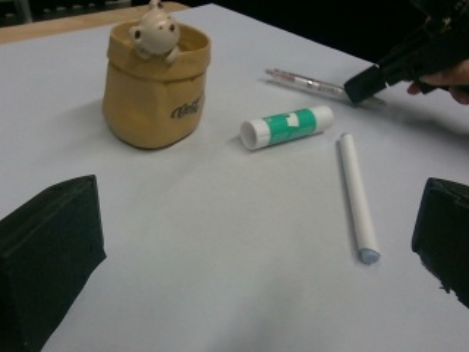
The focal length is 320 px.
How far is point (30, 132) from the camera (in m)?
0.247
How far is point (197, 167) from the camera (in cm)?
25.1
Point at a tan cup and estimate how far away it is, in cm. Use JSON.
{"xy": [154, 96], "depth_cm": 22.5}
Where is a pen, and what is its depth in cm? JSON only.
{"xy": [362, 219], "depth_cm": 22.4}
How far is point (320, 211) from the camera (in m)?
0.238
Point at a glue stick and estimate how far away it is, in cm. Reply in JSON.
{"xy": [267, 131], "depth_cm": 27.0}
